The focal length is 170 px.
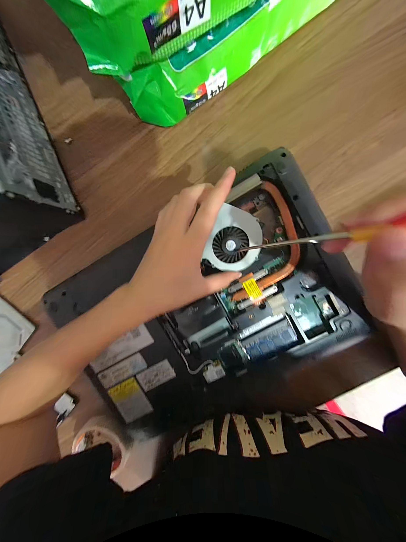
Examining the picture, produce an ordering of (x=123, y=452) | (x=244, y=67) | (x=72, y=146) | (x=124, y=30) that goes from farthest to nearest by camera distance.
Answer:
(x=123, y=452), (x=72, y=146), (x=244, y=67), (x=124, y=30)

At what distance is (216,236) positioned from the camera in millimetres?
203

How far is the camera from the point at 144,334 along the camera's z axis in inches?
9.00

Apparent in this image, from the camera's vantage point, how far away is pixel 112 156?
24.7 cm

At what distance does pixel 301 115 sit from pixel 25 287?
18.69 inches

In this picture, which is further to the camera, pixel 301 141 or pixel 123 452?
pixel 123 452

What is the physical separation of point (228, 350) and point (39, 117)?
1.367ft

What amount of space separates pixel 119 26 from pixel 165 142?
105 mm

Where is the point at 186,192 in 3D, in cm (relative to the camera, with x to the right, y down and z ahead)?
(-1.6, -7.2, 16.0)

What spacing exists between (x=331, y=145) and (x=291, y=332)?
251 millimetres

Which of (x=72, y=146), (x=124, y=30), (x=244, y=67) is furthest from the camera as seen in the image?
(x=72, y=146)

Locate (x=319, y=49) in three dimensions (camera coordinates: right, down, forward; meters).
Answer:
(0.147, -0.279, 0.218)

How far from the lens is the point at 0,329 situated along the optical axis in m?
0.281

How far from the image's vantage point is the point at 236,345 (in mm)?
237

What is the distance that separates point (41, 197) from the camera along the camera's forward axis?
0.194 metres

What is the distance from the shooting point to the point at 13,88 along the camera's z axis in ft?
0.683

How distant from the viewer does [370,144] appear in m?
0.224

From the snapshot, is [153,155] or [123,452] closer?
[153,155]

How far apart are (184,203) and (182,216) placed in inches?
0.48

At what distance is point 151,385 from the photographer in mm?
237

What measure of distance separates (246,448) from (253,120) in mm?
412

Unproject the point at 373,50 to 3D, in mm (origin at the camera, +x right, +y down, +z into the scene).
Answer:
(211, -272, 214)
